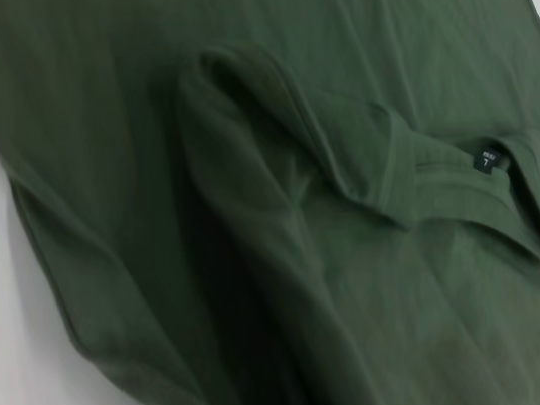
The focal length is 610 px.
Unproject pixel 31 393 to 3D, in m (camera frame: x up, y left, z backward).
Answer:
(-0.058, 0.072, -0.185)

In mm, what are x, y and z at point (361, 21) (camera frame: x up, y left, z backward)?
(107, -54, -366)

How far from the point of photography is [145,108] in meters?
0.241

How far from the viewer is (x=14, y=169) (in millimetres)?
196

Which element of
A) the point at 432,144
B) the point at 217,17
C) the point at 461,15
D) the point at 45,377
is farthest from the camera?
the point at 461,15

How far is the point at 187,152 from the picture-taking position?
24.6 centimetres

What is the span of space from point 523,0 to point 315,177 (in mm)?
363

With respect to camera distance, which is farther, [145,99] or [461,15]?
[461,15]

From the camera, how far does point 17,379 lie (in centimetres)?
18.4

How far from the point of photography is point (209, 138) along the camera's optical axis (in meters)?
0.252

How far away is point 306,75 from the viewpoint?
1.037 ft

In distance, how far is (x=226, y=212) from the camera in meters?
0.245

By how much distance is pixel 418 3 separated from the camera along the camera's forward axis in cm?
42.1

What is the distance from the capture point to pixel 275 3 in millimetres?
318

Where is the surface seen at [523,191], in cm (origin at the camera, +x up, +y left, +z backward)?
(0.7, -16.7, -41.6)

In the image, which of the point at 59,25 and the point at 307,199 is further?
the point at 307,199

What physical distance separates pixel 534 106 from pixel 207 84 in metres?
0.329

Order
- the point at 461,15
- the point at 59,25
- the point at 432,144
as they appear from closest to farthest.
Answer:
the point at 59,25
the point at 432,144
the point at 461,15

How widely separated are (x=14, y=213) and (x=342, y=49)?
211mm

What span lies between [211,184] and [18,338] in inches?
3.68

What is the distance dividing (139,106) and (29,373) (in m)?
0.107

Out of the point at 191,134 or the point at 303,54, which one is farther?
the point at 303,54

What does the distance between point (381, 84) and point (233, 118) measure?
131 millimetres
